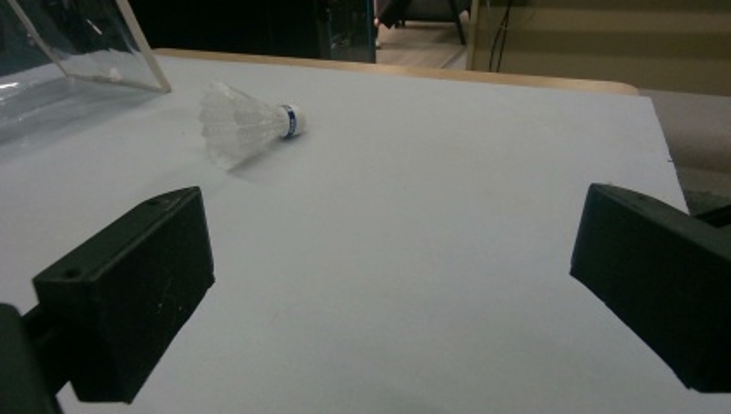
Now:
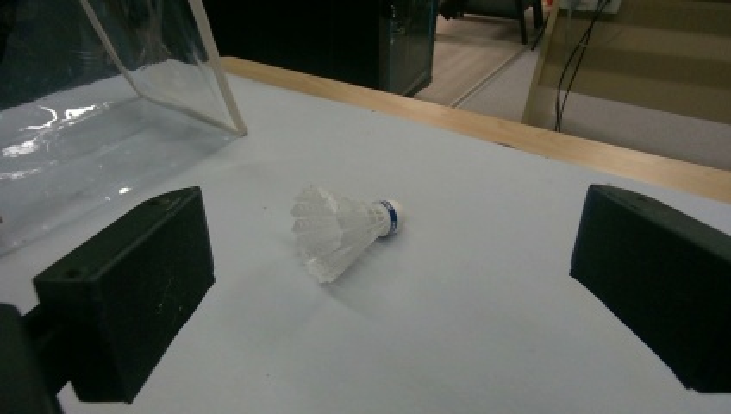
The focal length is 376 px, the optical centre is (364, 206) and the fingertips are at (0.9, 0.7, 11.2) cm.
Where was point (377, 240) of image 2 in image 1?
[280, 139]
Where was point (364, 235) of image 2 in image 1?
[265, 132]
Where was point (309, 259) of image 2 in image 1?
[219, 158]
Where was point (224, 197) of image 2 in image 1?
[145, 132]
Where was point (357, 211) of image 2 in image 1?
[259, 112]
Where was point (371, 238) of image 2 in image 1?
[272, 135]
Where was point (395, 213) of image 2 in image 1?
[295, 115]
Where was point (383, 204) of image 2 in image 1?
[284, 107]
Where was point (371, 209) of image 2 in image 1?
[273, 111]
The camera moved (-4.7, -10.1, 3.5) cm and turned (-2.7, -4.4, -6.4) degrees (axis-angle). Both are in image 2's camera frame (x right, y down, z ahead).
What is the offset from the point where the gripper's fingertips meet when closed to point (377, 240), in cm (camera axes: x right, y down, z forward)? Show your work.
Match in image 1: (280, 139)
Lens distortion: small
Corrected for the turn = (280, 139) rotated by (2.7, 4.4, 6.4) degrees = (318, 114)
Parallax in y = 114 − 240 = -126 px
Pixels from centre = 114 − 206 = -92 px
Depth = (focal length × move down − pixels from centre × move ahead) / parallax = (376 × (-10.1) − (-92) × 3.5) / (-126) = (-3797.6 − (-322)) / (-126) = -3475.6 / (-126) = 27.6 cm
Right of the camera = (x − centre x) × depth / focal length = (377 − 364) × 27.6 / 376 = 1.0 cm
Down from the camera = (y − centre y) × depth / focal length = (240 − 206) × 27.6 / 376 = 2.5 cm
From the fingertips = (right, down, depth) − fingertips = (1.0, 2.5, 27.6) − (0.9, 0.7, 11.2) = (0.1, 1.8, 16.4) cm
Between the fingers? no
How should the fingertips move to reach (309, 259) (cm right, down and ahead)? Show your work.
Match in image 1: (219, 158)
Lens distortion: small
Corrected for the turn = (219, 158) rotated by (2.7, 4.4, 6.4) degrees = (257, 127)
Parallax in y = 127 − 259 = -132 px
Pixels from centre = 127 − 206 = -79 px
Depth = (focal length × move down − pixels from centre × move ahead) / parallax = (376 × (-10.1) − (-79) × 3.5) / (-132) = (-3797.6 − (-276.5)) / (-132) = -3521.1 / (-132) = 26.7 cm
Right of the camera = (x − centre x) × depth / focal length = (309 − 364) × 26.7 / 376 = -3.9 cm
Down from the camera = (y − centre y) × depth / focal length = (259 − 206) × 26.7 / 376 = 3.8 cm
From the fingertips = (right, down, depth) − fingertips = (-3.9, 3.8, 26.7) − (0.9, 0.7, 11.2) = (-4.8, 3.1, 15.5) cm
Between the fingers? no
